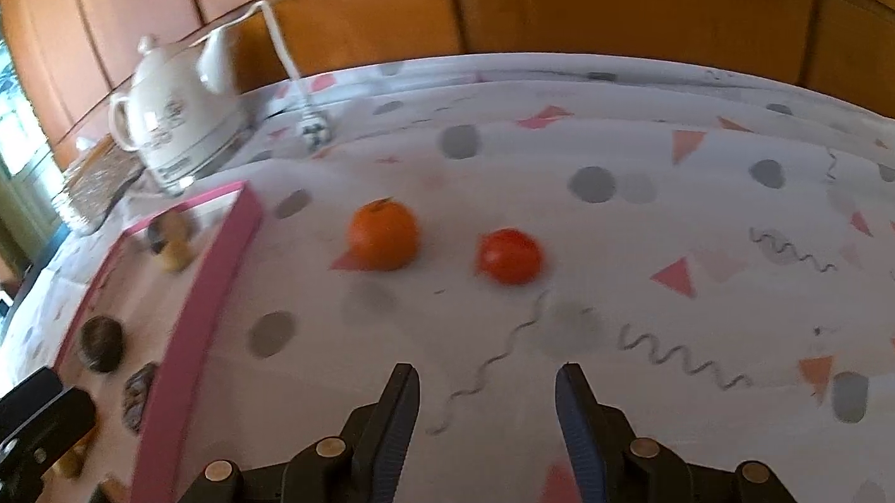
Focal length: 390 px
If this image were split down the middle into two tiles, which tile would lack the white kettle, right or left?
right
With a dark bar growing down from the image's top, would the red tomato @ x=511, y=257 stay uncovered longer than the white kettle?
yes
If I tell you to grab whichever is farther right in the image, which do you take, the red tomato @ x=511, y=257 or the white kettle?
the red tomato
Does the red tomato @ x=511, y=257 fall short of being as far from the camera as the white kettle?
yes
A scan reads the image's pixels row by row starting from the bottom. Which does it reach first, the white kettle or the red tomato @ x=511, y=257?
the red tomato
